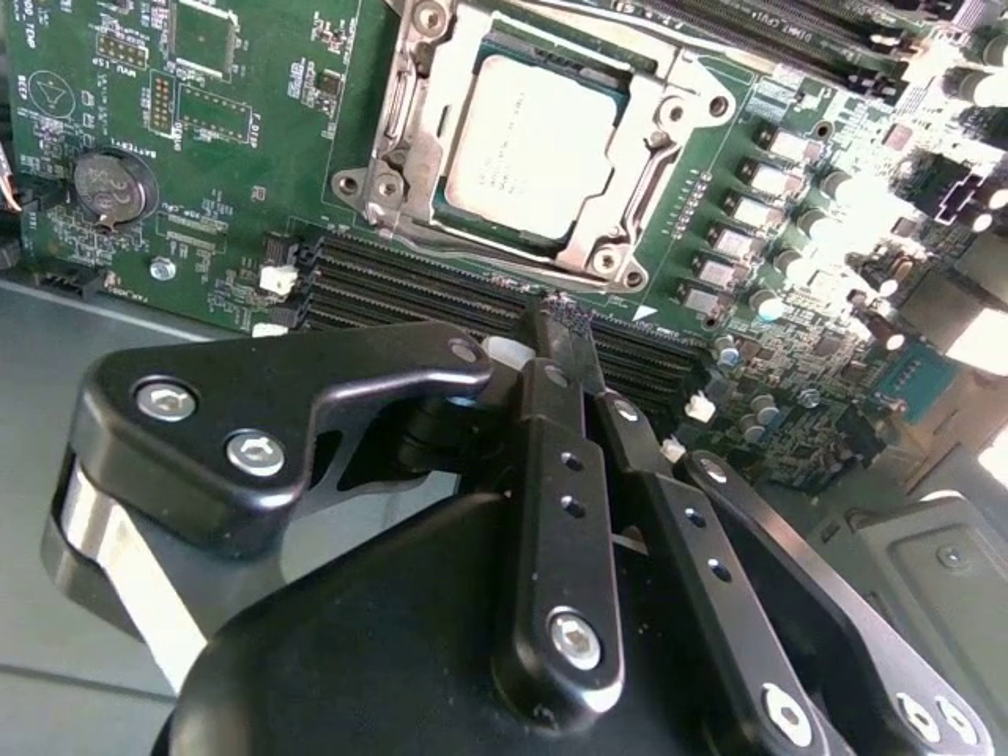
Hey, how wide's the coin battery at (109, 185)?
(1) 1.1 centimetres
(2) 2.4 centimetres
2
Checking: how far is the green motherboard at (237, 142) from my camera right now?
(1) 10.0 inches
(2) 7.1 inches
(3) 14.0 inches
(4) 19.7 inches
2
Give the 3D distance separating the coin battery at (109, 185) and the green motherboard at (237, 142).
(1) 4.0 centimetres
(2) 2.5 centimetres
1
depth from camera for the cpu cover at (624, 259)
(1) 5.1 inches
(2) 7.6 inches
2
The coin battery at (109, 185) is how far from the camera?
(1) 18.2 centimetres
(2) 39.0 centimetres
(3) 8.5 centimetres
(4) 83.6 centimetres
1
